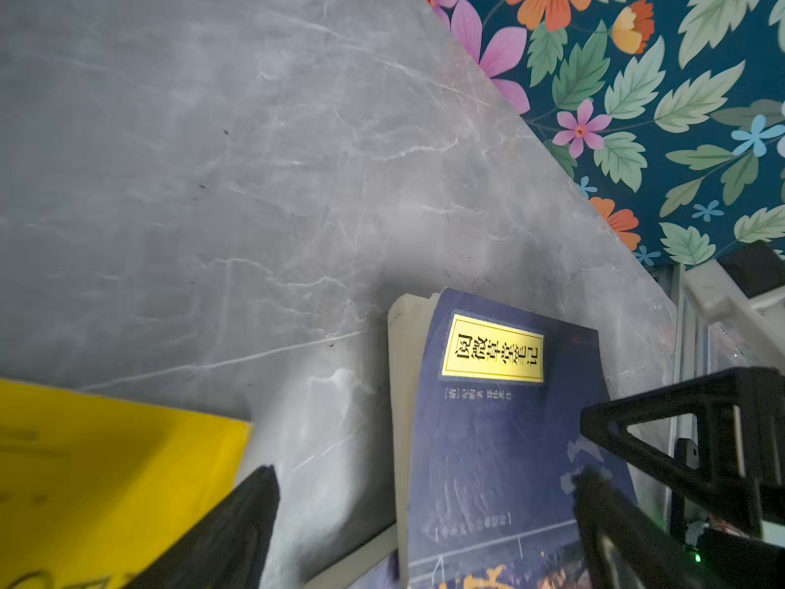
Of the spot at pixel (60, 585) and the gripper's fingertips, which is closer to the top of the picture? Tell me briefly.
The gripper's fingertips are nearer the top of the picture than the spot at pixel (60, 585).
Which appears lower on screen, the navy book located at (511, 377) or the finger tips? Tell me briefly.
The finger tips are lower in the shot.
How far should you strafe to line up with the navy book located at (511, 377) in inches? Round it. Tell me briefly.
Something like 2 in right.
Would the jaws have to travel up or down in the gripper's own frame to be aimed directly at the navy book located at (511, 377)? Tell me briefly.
Go down.
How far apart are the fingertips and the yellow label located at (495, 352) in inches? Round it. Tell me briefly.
5 in from the fingertips.
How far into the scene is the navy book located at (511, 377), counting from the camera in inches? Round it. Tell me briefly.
That's 8 in.
